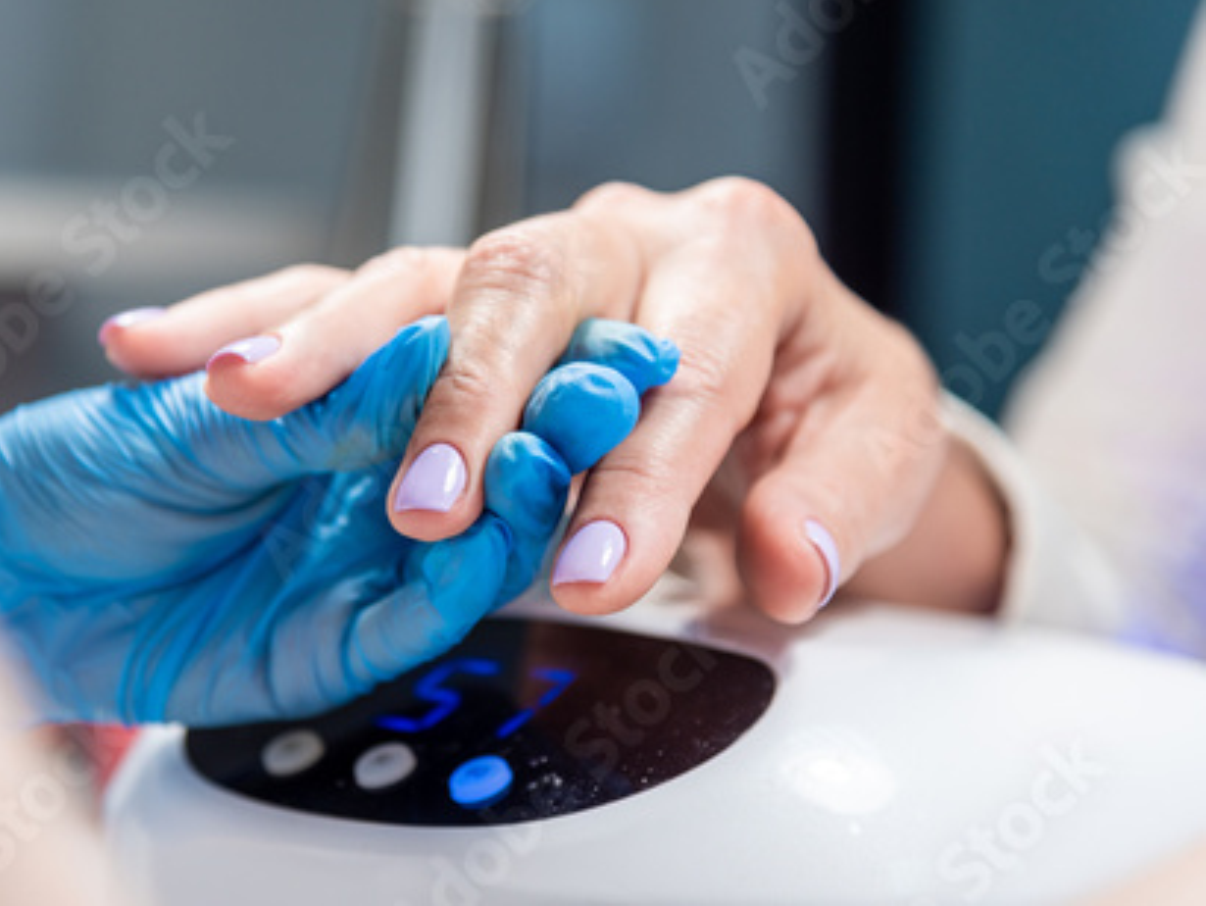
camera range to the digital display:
34.9 cm
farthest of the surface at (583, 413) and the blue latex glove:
the blue latex glove
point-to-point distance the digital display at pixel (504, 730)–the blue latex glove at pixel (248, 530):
7.0 cm
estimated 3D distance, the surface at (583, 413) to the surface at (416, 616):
5.0 cm
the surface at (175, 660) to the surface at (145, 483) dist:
3.7 cm
